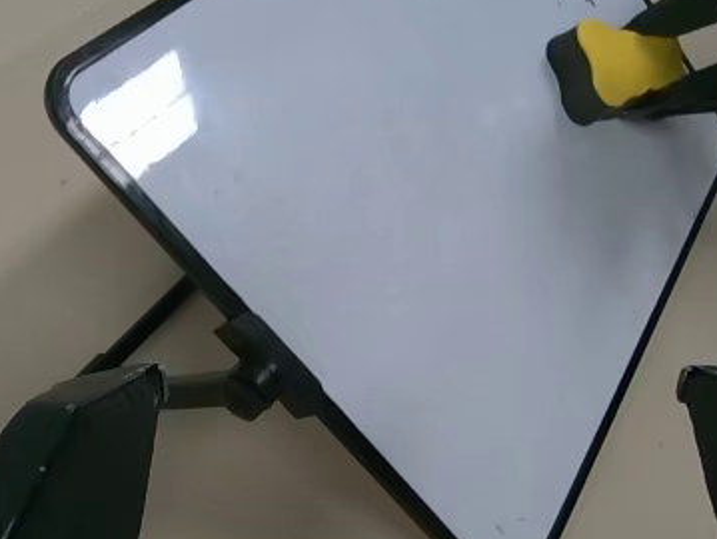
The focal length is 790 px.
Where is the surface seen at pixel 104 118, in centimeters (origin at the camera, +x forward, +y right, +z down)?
(18.0, -5.7, -3.4)

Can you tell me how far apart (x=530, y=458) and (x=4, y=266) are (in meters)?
0.221

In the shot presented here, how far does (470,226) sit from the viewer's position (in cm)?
24.4

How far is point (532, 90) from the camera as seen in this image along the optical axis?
278 millimetres

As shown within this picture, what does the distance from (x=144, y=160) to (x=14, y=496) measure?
129mm

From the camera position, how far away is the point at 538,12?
0.291 m

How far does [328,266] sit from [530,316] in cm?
7.7

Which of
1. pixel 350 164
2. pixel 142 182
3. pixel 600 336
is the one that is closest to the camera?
pixel 142 182

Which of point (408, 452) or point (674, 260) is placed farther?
point (674, 260)

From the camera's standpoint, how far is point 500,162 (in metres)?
0.259

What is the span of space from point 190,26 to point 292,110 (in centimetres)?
3.3

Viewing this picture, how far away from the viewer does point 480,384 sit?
231 millimetres

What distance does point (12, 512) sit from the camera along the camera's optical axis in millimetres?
62

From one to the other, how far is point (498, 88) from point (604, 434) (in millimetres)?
120

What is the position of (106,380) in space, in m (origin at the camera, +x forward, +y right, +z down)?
(0.091, -0.029, 0.013)

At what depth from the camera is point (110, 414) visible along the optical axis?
8.3cm

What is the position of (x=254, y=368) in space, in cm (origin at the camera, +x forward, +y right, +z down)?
(18.4, -2.4, 2.3)

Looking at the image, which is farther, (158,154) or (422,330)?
(422,330)

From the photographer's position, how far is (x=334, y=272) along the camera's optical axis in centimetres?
20.9

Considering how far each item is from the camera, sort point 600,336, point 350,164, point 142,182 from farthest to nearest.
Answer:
1. point 600,336
2. point 350,164
3. point 142,182

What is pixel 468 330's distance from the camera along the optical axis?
23.3cm

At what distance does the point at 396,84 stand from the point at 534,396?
10.4 cm

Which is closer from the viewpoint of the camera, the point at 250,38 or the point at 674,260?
the point at 250,38
